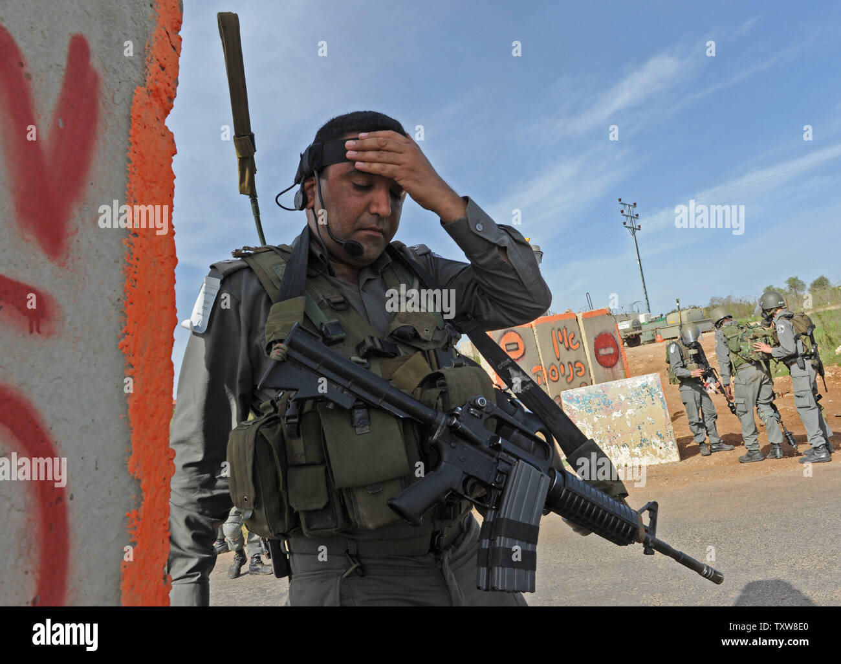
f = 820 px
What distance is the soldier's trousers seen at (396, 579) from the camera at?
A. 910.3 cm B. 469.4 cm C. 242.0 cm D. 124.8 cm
D. 124.8 cm
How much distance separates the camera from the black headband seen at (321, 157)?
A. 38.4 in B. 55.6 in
B. 55.6 in
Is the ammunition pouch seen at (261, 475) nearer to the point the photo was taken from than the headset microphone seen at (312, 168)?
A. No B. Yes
B. Yes
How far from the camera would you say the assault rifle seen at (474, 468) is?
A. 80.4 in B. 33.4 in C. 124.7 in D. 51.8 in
D. 51.8 in
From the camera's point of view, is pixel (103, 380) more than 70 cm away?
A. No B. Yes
B. Yes
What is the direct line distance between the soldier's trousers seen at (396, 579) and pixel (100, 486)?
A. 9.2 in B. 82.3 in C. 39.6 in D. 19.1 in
D. 19.1 in
